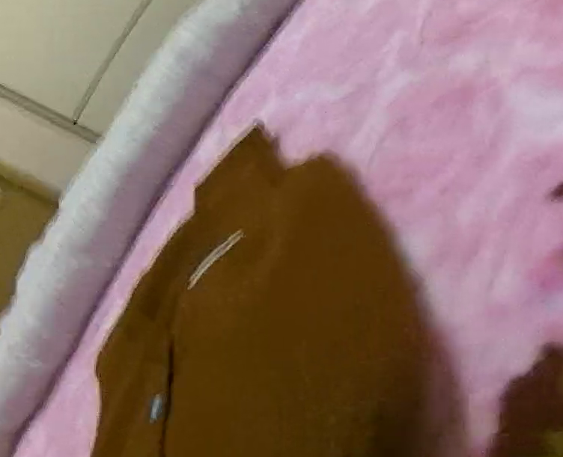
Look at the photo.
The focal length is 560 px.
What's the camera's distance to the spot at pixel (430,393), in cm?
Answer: Around 16.7 cm.
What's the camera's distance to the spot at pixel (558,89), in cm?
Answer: Around 20.7 cm.
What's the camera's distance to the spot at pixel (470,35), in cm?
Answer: Around 30.3 cm.
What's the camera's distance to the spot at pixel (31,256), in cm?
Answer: Around 126.6 cm.
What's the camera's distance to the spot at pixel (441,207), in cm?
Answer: Around 23.4 cm.
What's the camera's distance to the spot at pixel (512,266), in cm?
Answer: Around 17.7 cm.
